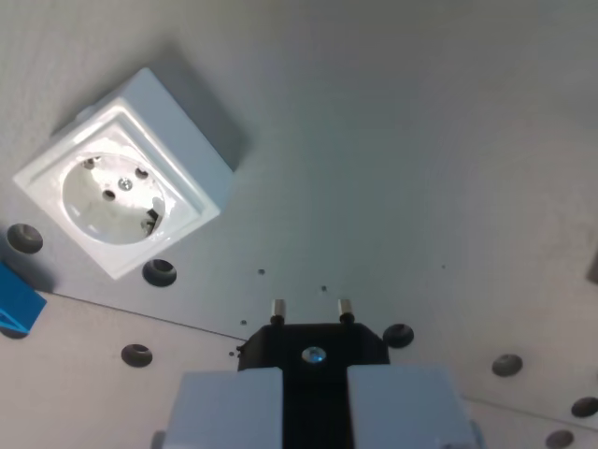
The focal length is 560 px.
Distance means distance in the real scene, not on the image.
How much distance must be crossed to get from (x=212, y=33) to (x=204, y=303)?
0.142 metres

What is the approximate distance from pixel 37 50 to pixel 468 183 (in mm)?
206

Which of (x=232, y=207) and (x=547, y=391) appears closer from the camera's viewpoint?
(x=232, y=207)

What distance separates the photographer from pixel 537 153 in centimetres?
28.0

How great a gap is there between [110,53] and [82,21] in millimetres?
16

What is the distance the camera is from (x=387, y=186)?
0.286 m

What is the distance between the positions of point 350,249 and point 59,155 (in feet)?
0.481

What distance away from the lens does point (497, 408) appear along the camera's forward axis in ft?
1.175

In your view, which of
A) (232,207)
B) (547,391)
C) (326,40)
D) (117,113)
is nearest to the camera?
(117,113)

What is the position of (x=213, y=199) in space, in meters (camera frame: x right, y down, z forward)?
(-0.037, -0.010, 0.239)

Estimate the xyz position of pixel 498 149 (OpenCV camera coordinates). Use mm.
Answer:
(92, -36, 278)

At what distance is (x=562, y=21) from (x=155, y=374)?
27.7 centimetres

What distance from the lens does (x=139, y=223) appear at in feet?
0.827

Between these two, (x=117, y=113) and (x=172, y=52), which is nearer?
(x=117, y=113)

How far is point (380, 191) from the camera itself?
287 mm

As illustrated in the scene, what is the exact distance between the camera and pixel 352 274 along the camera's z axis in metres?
0.310

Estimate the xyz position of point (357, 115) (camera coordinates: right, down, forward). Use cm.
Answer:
(2.5, -5.0, 26.9)

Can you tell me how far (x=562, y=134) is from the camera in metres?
0.276

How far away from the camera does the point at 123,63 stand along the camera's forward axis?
0.258 metres

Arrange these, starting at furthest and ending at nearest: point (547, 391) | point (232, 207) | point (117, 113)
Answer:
point (547, 391) > point (232, 207) > point (117, 113)

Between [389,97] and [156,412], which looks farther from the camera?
[156,412]

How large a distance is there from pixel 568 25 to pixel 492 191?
8.0 centimetres

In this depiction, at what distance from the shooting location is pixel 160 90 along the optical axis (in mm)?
256
